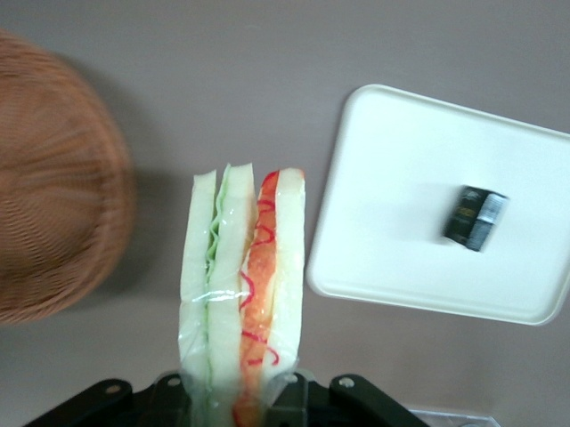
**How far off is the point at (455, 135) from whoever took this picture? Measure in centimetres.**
42.9 centimetres, roughly.

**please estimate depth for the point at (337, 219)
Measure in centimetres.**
Roughly 43.6 centimetres from the viewpoint.

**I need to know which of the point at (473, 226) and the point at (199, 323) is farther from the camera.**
The point at (473, 226).

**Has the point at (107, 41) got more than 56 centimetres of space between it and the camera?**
no

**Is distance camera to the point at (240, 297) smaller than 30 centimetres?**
yes

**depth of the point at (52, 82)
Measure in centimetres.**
I'd say 31.9 centimetres.

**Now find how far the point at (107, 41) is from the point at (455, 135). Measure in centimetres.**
Estimated: 41.5 centimetres.

